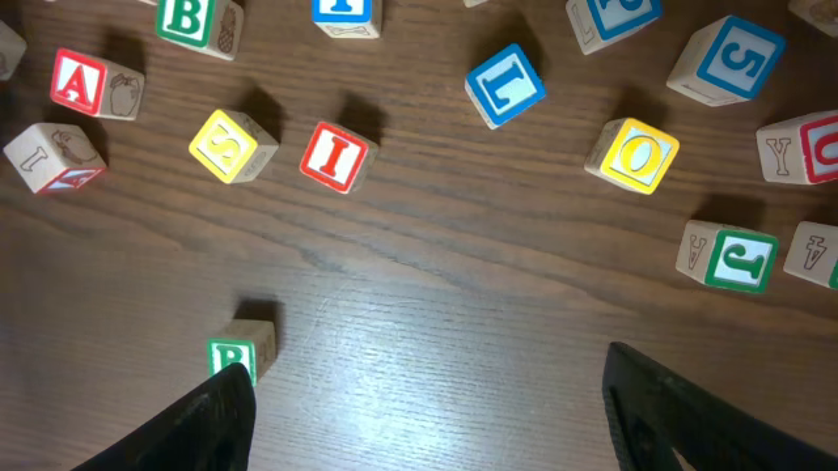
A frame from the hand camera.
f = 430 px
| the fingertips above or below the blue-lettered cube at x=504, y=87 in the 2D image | below |
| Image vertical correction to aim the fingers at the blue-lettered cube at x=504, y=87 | up |
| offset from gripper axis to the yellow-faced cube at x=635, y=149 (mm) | 109 right, 22 up |
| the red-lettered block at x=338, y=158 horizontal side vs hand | left |
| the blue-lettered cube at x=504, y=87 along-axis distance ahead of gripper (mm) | 150 |
